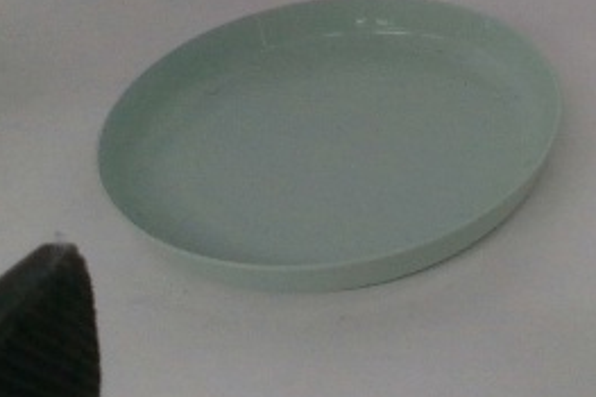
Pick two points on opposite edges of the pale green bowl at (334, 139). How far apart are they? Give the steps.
Physical size: about 18.0 cm
Edge pixels: (100, 142), (554, 142)
Apparent size = 554 - 100 = 454 px
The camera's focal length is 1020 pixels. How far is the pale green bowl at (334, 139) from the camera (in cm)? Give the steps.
Distance from the camera = focal length * physical size / apparent size = 1020 * 18.0 / 454 = 40.4 cm
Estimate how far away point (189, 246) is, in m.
0.379
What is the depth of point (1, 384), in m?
0.091
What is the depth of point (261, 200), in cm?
39.7
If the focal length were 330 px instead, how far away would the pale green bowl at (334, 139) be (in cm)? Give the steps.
Distance from the camera = focal length * physical size / apparent size = 330 * 18.0 / 454 = 13.1 cm
